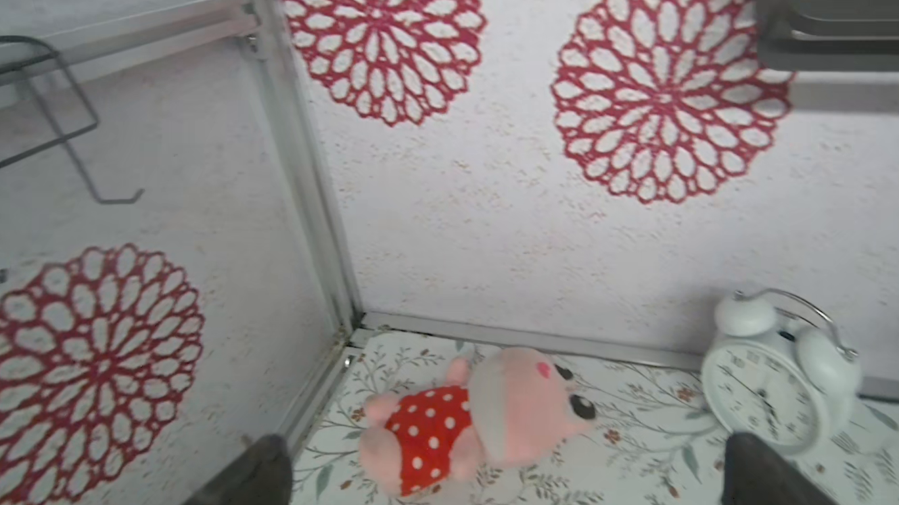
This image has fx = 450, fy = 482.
Suppose a robot labels objects in order along a horizontal pass, and the plush toy gets a later label than the white alarm clock. Did it start at the right or left?
Answer:
Right
Suppose a detector swapped the horizontal pixel positions of the plush toy and the white alarm clock, with x growing rightward. Would the x-value it gives the white alarm clock be too large or too small?
Answer:
Too small
